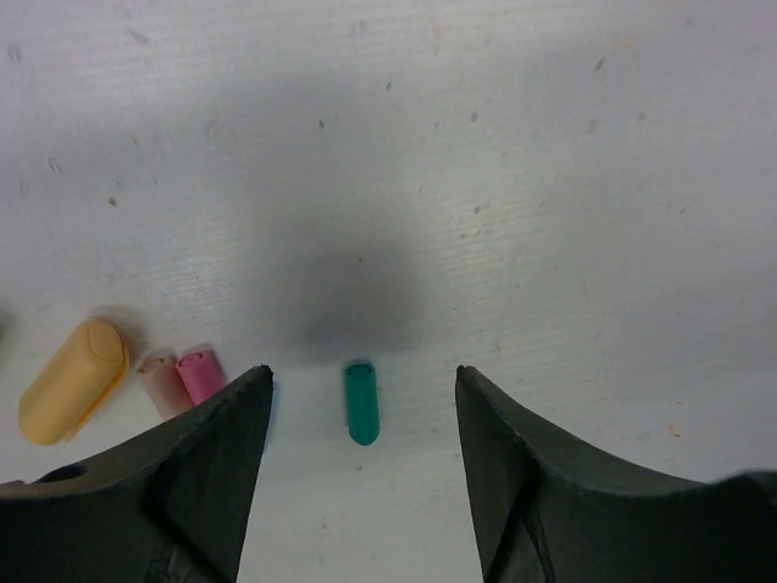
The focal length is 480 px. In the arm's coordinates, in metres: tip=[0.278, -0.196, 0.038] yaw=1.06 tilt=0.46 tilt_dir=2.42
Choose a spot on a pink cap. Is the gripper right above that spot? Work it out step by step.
Pink cap: at (200, 373)
Going straight down, the gripper lands at: (364, 327)
Error right in the image: about -0.060 m
Error up in the image: about -0.013 m
Image right, in the arm's axes = (cos(yaw), sin(yaw)) = (cos(1.06), sin(1.06)) = (0.489, 0.872)
Image up, in the arm's axes = (-sin(yaw), cos(yaw)) = (-0.872, 0.489)
Move = error right * image right + error up * image up = -0.060 * (0.489, 0.872) + (-0.013) * (-0.872, 0.489) = (-0.018, -0.059) m
Goal = tip + move = (0.278, -0.196) + (-0.018, -0.059) = (0.260, -0.255) m
Length of the move = sqrt((-0.018)^2 + (-0.059)^2) = 0.062 m
Lined up (within 0.02 m)? 0.062 >= 0.02, so no
